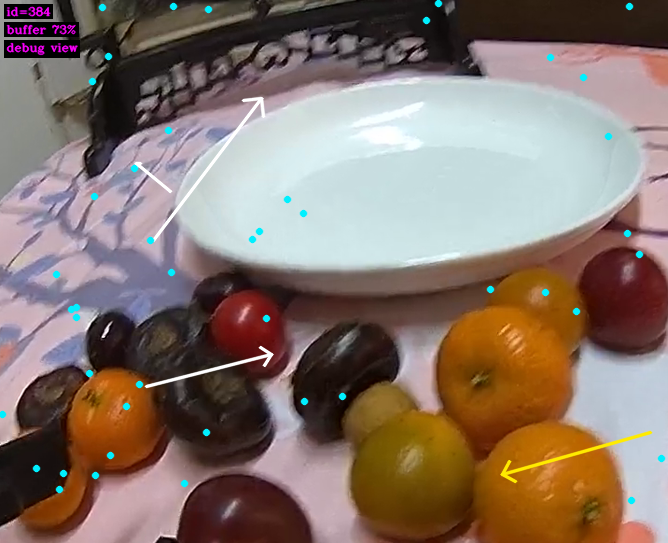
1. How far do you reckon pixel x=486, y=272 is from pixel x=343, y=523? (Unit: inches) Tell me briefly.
The distance is about 4.3 inches.
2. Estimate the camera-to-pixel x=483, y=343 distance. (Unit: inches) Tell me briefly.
Somewhere near 6.3 inches.
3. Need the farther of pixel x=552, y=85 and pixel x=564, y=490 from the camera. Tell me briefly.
Pixel x=552, y=85 is more distant.
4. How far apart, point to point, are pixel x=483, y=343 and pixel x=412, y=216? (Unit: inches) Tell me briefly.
approx 5.7 inches
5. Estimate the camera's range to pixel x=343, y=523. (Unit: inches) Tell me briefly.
Estimated at 6.3 inches.
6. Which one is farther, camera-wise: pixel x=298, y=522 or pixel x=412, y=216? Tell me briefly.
I'd go with pixel x=412, y=216.
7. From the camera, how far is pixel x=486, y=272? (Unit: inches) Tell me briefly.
Roughly 8.4 inches from the viewpoint.
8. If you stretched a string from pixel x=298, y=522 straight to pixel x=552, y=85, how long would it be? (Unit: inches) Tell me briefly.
Approximately 17.9 inches.
